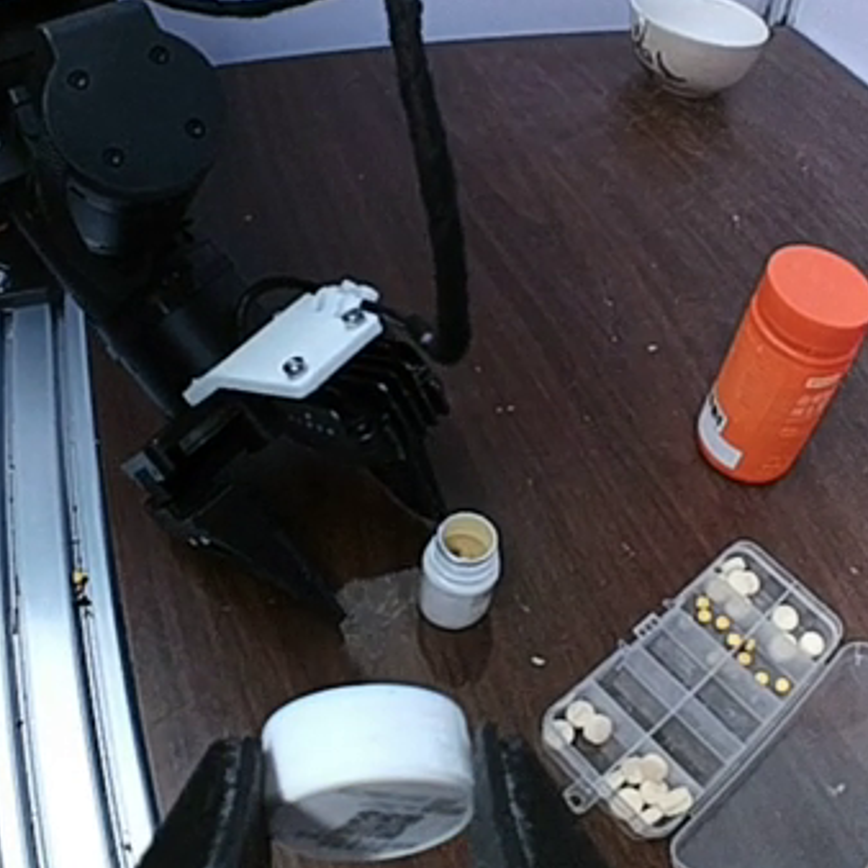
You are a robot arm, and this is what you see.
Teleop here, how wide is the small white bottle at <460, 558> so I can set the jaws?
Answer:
2.9 centimeters
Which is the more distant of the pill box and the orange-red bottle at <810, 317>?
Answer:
the orange-red bottle
